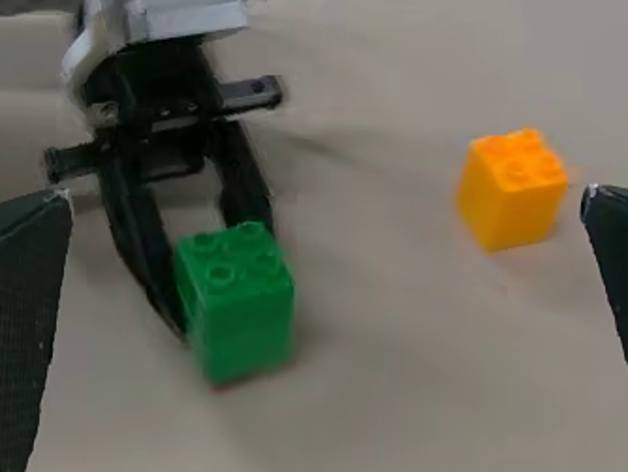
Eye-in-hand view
**is the green cube at column 232, row 271 over 20 millimeters wide**
yes

**What is the distance between the camera and the yellow-orange cube at column 516, row 181? Give it in mm.**
292 millimeters

**From this photo, how wide is the yellow-orange cube at column 516, row 181? Give it in mm.**
45 millimeters

**Tell me the distance between the green cube at column 232, row 271 and the yellow-orange cube at column 516, row 181. Give it in mm.**
124 millimeters

**Range to the green cube at column 232, row 271? Give it in mm.**
242 millimeters

